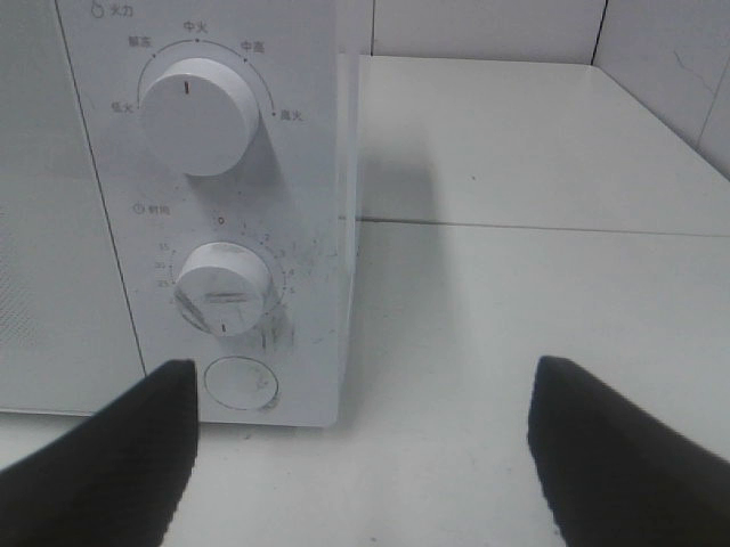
Query: How far should the hand move laterally to line up with the button (m)?
Result: left: 0.058
Query: What is the projected distance from the fingertips to the button along the approach direction (m)? Digits only.
Result: 0.135
